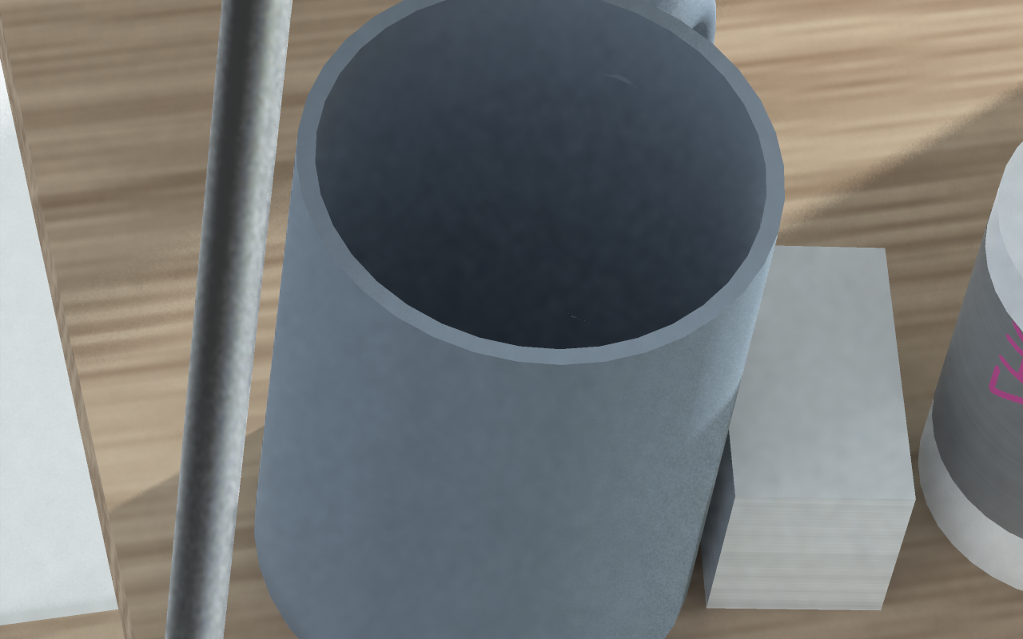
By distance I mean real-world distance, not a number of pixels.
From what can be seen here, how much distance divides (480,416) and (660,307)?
8.8 centimetres

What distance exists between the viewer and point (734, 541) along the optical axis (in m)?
0.834

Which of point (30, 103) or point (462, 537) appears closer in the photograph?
point (462, 537)

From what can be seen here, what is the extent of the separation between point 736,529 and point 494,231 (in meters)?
0.068

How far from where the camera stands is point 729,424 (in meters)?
0.807

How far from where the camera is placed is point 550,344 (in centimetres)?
86.7

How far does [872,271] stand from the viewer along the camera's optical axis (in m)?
0.854

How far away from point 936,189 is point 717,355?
6.18 inches

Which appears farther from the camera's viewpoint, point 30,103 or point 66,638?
point 66,638

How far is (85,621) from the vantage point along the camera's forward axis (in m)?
1.141

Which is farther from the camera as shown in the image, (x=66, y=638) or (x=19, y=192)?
(x=19, y=192)

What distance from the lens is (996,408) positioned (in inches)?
32.68

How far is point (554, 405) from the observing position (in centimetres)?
75.4

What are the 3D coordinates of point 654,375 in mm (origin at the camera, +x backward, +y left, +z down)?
(-756, -23, 9)

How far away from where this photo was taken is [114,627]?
44.90 inches

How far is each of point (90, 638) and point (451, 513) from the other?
37.1 cm

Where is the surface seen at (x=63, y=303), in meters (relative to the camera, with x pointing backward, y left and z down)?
(-0.875, 0.082, -0.003)
